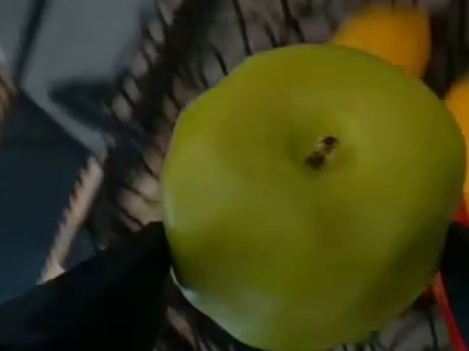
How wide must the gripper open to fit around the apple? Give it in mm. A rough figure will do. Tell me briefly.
About 61 mm.
